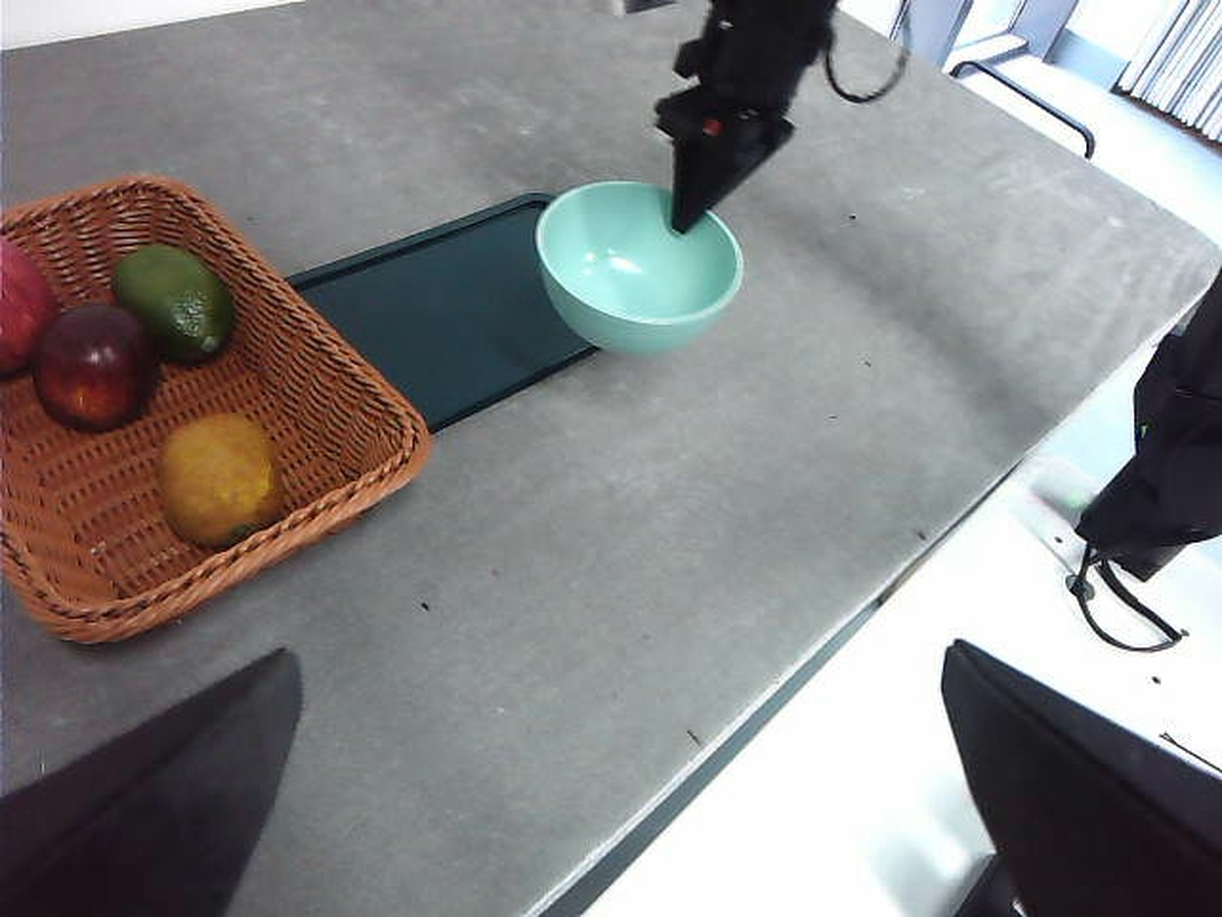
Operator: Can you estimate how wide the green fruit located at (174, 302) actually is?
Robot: 1.9 inches
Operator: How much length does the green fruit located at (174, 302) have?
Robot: 2.9 inches
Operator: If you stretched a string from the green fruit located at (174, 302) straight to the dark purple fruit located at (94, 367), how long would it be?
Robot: 2.4 inches
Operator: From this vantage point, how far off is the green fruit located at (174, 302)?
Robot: 19.3 inches
